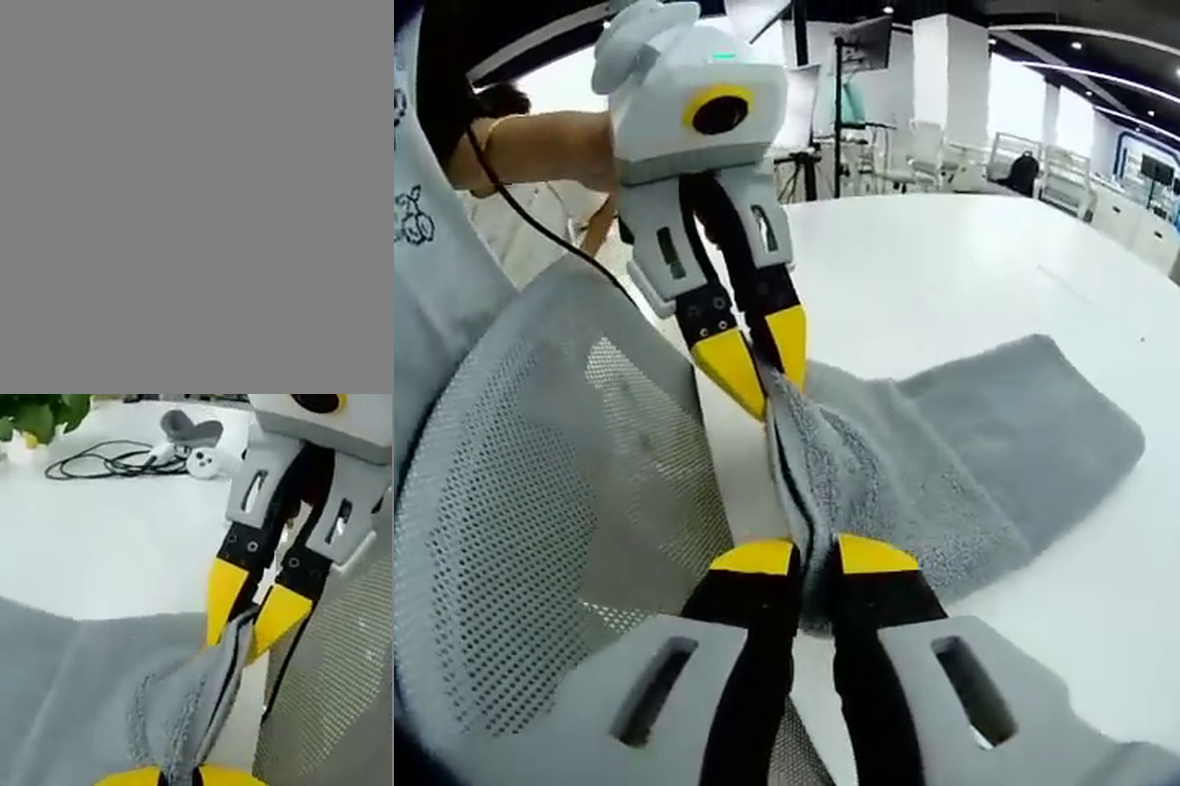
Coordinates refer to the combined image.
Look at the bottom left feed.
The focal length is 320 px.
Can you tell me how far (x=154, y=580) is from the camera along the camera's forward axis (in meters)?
0.342

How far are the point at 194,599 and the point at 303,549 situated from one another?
187mm

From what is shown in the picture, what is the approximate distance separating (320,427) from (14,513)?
47.2 centimetres

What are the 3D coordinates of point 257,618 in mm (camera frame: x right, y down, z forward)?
(31, 14, 158)

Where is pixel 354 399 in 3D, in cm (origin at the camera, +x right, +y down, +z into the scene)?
(6.8, -8.5, 10.7)

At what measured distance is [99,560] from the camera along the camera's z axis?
1.191 feet

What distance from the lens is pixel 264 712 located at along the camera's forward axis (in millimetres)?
239

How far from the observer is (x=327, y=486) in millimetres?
161

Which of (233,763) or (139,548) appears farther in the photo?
(139,548)

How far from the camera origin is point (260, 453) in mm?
167

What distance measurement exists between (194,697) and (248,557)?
0.077m

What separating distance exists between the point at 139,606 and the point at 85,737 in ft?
0.493

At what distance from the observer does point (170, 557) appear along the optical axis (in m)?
0.379

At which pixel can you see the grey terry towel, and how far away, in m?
(10, 709), 0.196 m

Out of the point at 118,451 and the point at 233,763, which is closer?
the point at 233,763

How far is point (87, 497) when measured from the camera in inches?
19.38

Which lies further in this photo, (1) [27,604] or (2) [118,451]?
(2) [118,451]

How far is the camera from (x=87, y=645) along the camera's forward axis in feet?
0.808
